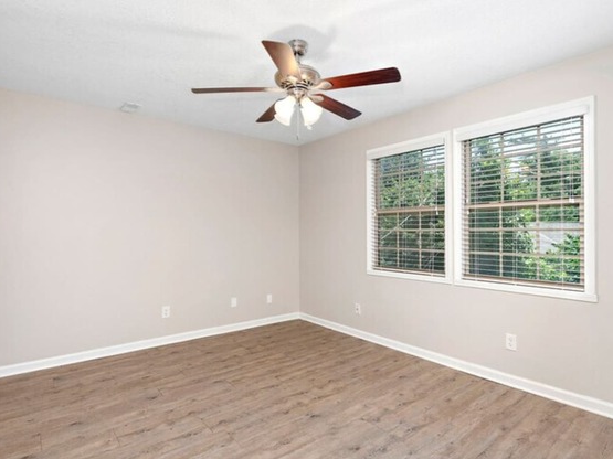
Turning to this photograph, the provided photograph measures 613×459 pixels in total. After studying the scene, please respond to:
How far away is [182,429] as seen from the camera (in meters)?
2.43

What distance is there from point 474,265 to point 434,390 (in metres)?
1.17

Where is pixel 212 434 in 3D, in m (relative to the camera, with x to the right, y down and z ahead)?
(-0.60, 1.30, 2.38)

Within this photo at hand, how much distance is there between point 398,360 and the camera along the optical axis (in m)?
3.62

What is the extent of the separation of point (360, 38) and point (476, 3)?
2.30ft

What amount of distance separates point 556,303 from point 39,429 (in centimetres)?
371

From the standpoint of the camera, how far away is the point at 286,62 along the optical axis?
2010 mm

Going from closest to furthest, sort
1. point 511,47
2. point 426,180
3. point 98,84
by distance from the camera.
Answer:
point 511,47 → point 98,84 → point 426,180

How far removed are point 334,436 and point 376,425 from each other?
1.03 feet

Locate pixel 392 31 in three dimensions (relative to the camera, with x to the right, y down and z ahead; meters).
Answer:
(0.55, -1.26, 2.35)

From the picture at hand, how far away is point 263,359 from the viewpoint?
3.72 meters

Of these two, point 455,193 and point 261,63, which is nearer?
point 261,63

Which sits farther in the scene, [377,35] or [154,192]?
[154,192]

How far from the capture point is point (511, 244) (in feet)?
10.1

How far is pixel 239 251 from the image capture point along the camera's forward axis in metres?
4.81

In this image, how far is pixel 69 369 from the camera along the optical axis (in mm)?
3477

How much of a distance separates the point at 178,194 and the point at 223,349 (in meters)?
1.81

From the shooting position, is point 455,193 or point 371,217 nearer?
point 455,193

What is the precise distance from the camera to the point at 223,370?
344cm

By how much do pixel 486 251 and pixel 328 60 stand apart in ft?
6.93

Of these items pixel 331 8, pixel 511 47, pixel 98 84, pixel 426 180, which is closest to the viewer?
pixel 331 8

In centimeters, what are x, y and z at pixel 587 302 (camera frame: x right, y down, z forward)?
(201, 53, 262)

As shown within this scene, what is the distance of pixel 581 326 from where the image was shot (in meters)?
2.65
